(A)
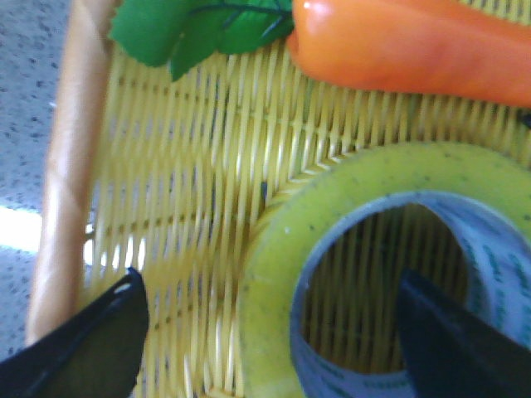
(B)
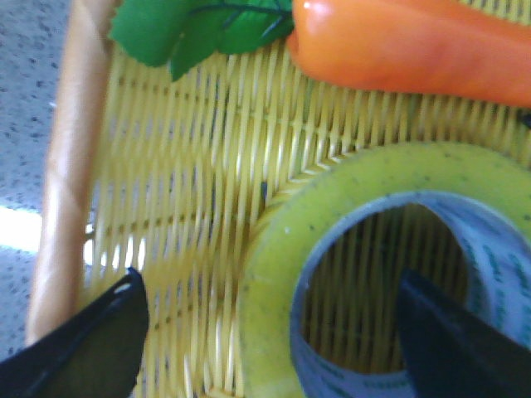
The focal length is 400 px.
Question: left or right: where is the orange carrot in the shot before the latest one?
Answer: right

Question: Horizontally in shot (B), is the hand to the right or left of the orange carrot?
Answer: left

